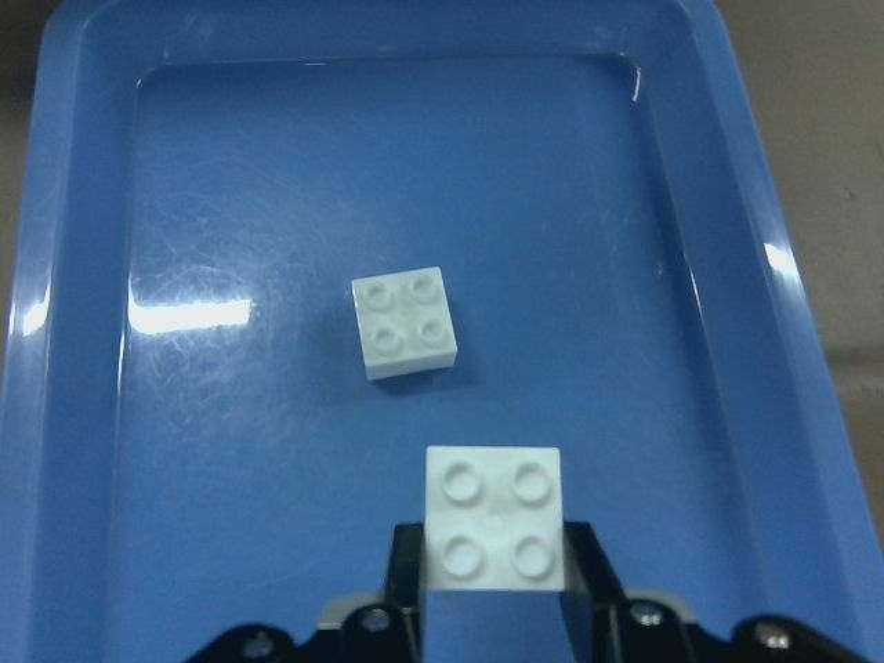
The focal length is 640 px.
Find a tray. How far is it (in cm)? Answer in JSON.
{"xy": [210, 473], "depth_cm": 21.8}
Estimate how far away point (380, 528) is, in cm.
21.6
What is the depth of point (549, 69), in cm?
28.2
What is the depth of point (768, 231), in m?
0.230
